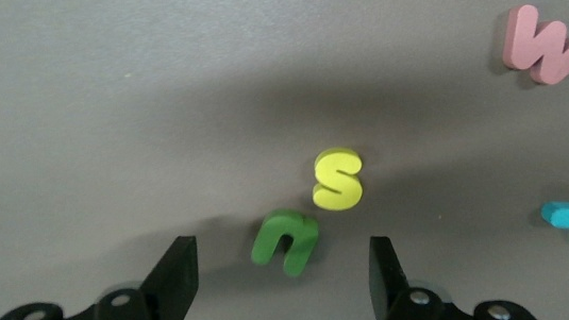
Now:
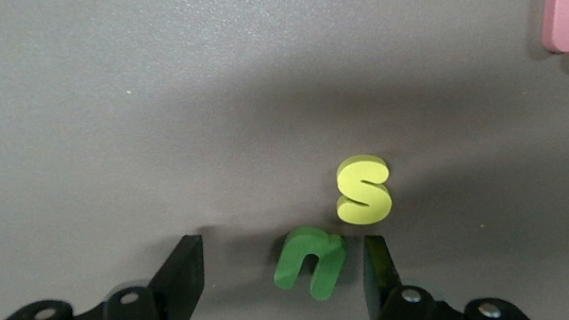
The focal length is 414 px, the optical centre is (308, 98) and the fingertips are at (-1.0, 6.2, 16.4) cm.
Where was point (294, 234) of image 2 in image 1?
[271, 215]
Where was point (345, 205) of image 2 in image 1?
[320, 192]
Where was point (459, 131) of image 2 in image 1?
[426, 132]
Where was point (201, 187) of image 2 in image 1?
[189, 169]
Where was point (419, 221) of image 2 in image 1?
[385, 210]
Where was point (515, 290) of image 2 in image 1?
[464, 276]
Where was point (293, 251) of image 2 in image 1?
[269, 231]
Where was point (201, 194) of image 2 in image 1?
[189, 174]
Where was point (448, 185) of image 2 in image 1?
[412, 179]
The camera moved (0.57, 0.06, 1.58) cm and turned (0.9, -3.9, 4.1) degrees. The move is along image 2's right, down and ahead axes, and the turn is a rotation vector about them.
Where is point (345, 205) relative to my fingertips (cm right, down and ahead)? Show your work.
Same point in image 1: (320, 192)
Lens distortion: small
Without the rotation = (320, 192) rotated by (-0.9, 3.9, -4.1) degrees = (355, 197)
Shift in x = 355 − 345 = 10 px
Pixels from centre = 355 − 308 = 47 px
Depth = (focal length × move right − pixels from centre × move ahead) / shift = (414 × 0.57 − 47 × 1.58) / 10 = (235.98 − 74.26) / 10 = 161.72 / 10 = 16.2 cm
Right of the camera = (x − centre x) × depth / focal length = (345 − 308) × 16.2 / 414 = 1.4 cm
Down from the camera = (y − centre y) × depth / focal length = (205 − 98) × 16.2 / 414 = 4.2 cm
Offset = (right, down, depth) − fingertips = (1.4, 4.2, 16.2) − (-1.0, 6.2, 16.4) = (2.4, -2.0, -0.2) cm
If I closed now, would that point be between the fingertips? no
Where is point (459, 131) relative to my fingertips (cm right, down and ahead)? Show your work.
Same point in image 1: (426, 132)
Lens distortion: small
Without the rotation = (426, 132) rotated by (-0.9, 3.9, -4.1) degrees = (460, 130)
Shift in x = 460 − 459 = 1 px, too small to triangulate
Depth by eye ≈ 15.6 cm
Right of the camera = (x − centre x) × depth / focal length = (459 − 308) × 15.6 / 414 = 5.7 cm
Down from the camera = (y − centre y) × depth / focal length = (131 − 98) × 15.6 / 414 = 1.2 cm
Offset = (right, down, depth) − fingertips = (5.7, 1.2, 15.6) − (-1.0, 6.2, 16.4) = (6.7, -5.0, -0.8) cm
If I closed now, would that point be between the fingertips? no
